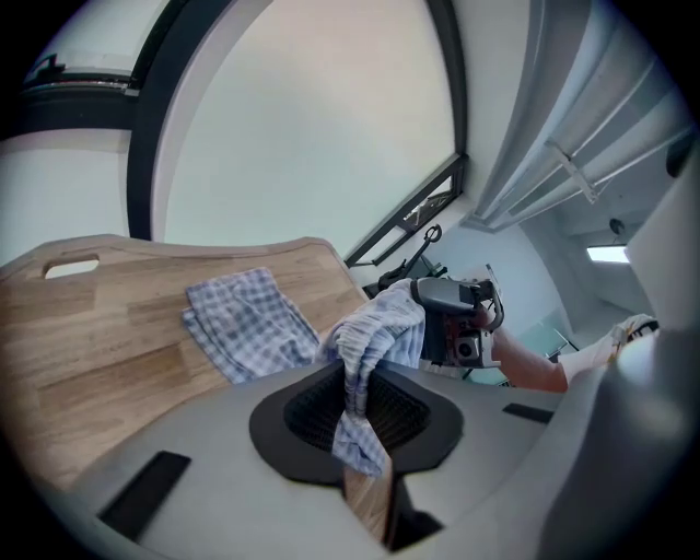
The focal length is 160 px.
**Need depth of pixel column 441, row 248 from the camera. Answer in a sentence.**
The camera is separated from pixel column 441, row 248 by 293.5 cm.

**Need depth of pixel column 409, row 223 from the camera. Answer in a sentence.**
The camera is separated from pixel column 409, row 223 by 212.4 cm.

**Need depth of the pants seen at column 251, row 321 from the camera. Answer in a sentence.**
The camera is separated from the pants seen at column 251, row 321 by 25.7 cm.

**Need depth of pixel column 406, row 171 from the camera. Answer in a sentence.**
The camera is separated from pixel column 406, row 171 by 106.3 cm.

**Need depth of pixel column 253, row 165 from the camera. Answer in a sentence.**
The camera is separated from pixel column 253, row 165 by 49.7 cm.

